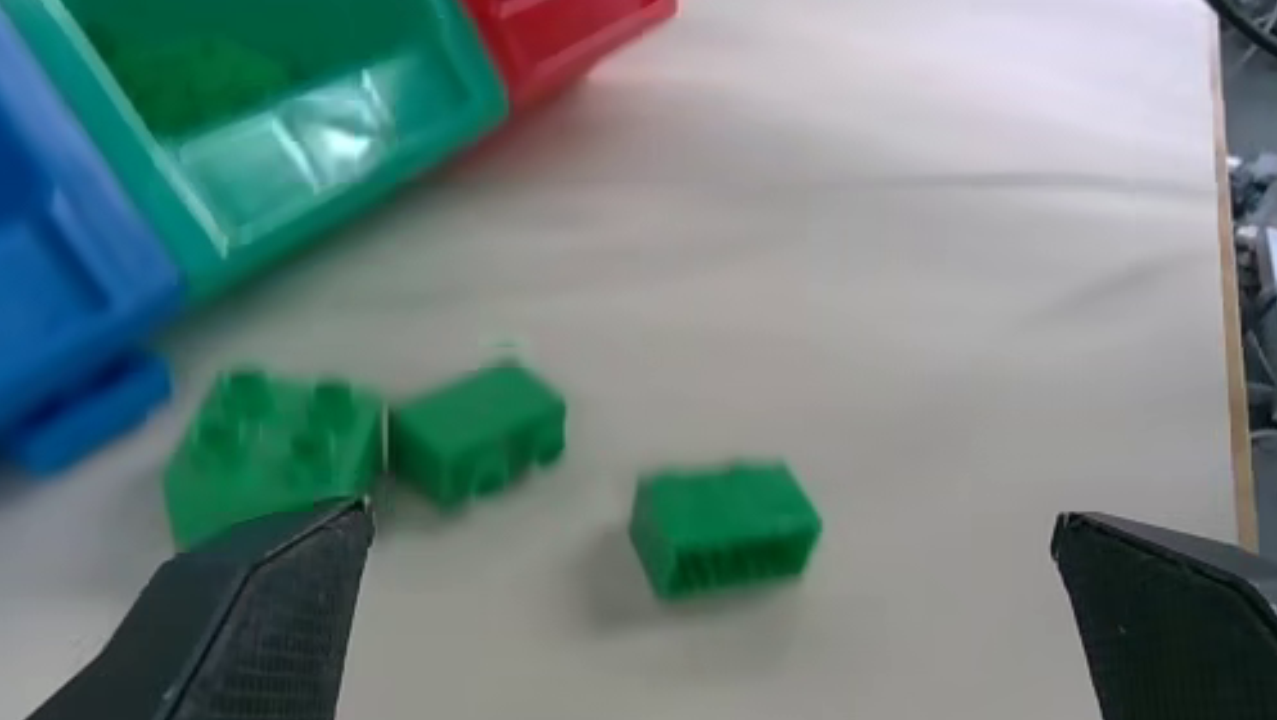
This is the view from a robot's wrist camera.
If the image were rotated by 180 degrees, would the small green studded brick @ column 468, row 438 lie to the left or right of the small green block @ column 720, row 528?
right
If a line-scan sensor read this frame column by column starting from the right edge, which would it capture first, the small green studded brick @ column 468, row 438 or the small green block @ column 720, row 528?
the small green block
